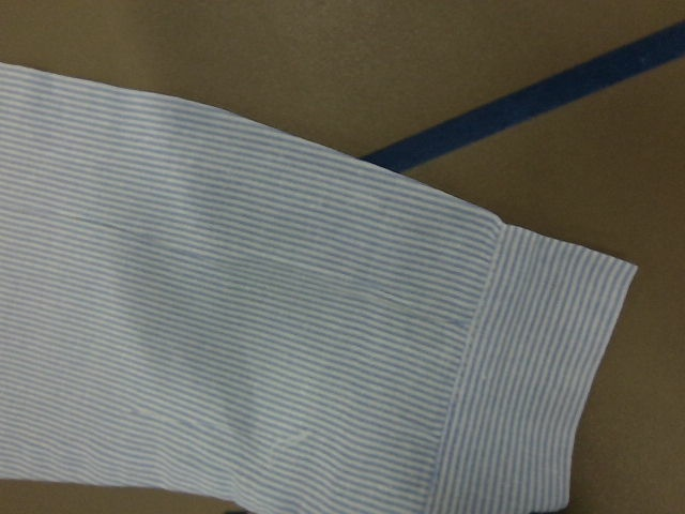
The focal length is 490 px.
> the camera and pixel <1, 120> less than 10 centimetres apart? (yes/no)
no
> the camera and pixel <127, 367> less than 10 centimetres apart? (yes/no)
no
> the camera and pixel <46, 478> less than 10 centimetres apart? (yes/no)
no
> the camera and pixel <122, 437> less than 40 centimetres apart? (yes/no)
yes
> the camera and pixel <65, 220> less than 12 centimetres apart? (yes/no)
no
